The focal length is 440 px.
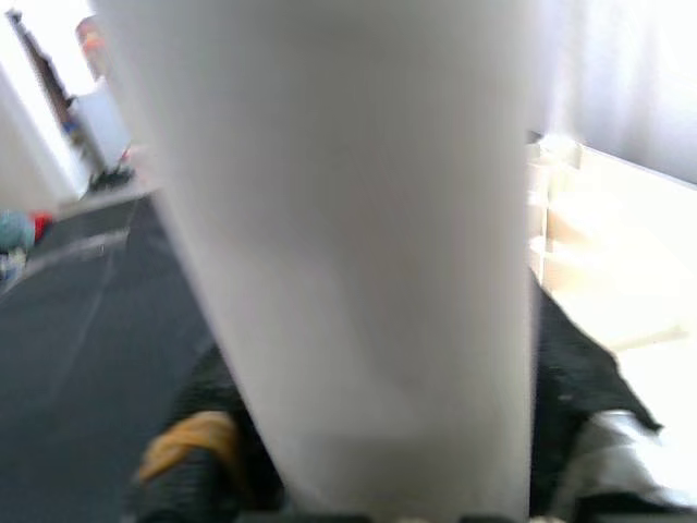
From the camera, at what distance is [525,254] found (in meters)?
0.062

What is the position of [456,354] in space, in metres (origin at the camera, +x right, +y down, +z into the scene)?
(0.015, 0.014, 0.062)

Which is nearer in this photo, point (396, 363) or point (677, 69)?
point (396, 363)

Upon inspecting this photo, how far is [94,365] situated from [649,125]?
2.228 feet

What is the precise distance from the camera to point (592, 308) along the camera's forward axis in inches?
13.87

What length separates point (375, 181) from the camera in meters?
0.051

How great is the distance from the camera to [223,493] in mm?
69

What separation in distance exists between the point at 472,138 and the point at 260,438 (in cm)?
5.4

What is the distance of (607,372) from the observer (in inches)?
2.82

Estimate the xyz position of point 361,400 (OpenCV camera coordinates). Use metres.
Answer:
(0.002, 0.022, 0.066)

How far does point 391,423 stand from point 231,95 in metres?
0.050

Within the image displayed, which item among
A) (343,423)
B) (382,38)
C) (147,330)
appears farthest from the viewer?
(147,330)

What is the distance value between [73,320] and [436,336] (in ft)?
1.743

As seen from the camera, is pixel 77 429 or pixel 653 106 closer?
pixel 77 429

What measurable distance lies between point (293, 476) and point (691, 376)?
330 millimetres

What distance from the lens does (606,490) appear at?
0.218 feet

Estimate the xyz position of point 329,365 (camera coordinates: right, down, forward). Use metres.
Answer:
(-0.003, 0.016, 0.064)

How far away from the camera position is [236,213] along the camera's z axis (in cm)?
5.6

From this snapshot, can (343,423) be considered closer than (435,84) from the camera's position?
No

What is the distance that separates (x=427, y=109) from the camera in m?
0.048

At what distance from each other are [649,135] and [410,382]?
629 mm

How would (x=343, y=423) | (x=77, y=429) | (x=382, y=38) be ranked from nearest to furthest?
(x=382, y=38) < (x=343, y=423) < (x=77, y=429)

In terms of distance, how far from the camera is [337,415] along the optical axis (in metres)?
0.067
